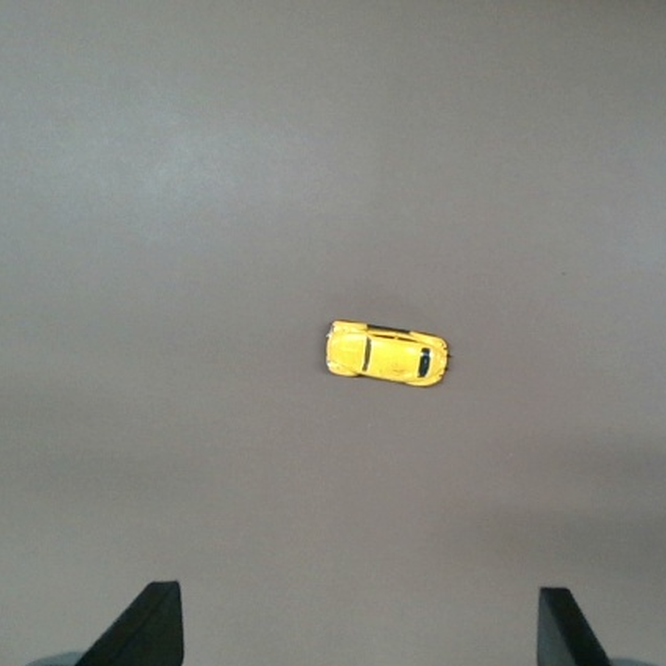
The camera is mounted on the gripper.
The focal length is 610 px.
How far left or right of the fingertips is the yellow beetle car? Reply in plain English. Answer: About 1.3 centimeters to the right, I think.
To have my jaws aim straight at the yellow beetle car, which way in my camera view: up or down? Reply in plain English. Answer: I'd say up.
